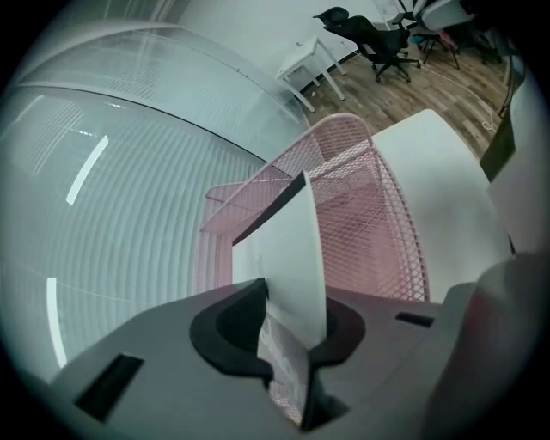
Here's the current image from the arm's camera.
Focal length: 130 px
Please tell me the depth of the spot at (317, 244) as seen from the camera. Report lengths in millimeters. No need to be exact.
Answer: That's 65 mm.
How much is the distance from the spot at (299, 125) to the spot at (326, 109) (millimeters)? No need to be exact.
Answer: That's roughly 619 mm.
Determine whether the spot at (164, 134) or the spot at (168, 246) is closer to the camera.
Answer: The spot at (168, 246), it seems.
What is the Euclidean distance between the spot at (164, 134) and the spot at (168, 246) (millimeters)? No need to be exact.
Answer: Roughly 336 mm.
